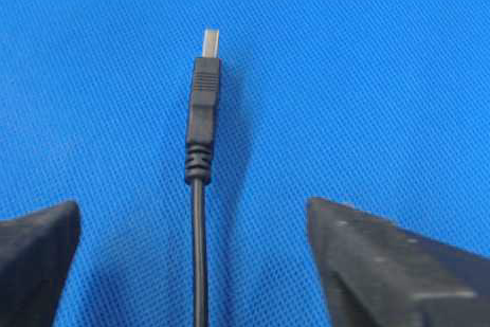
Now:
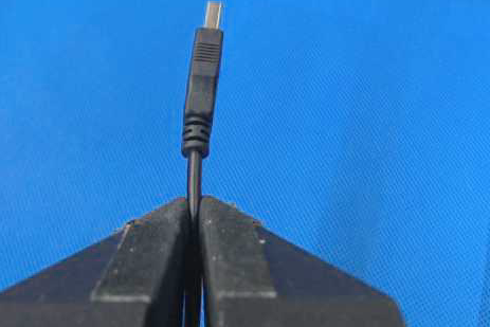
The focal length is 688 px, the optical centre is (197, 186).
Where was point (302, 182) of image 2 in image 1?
[300, 93]
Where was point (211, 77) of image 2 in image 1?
moved
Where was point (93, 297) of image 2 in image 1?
on the gripper
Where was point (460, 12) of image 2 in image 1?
out of view
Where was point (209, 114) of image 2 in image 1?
moved
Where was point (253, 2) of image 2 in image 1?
out of view
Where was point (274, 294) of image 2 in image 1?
on the gripper
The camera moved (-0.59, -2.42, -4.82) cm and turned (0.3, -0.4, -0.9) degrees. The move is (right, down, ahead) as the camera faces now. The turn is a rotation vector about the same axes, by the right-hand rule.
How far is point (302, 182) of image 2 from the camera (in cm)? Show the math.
In image 1: (300, 93)
Lens distortion: small
With the camera's turn undone = (300, 93) rotated by (-0.3, 0.4, 0.9) degrees = (306, 98)
Parallax in y = 98 - 182 = -84 px
Pixels from centre = 98 - 186 = -88 px
Depth = (focal length * move down - pixels from centre * move ahead) / parallax = (688 * (-2.42) - (-88) * (-4.82)) / (-84) = (-1664.96 - 424.16) / (-84) = -2089.12 / (-84) = 24.9 cm
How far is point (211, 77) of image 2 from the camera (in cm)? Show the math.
In image 1: it moved, so can't triangulate
Depth ≈ 16.7 cm
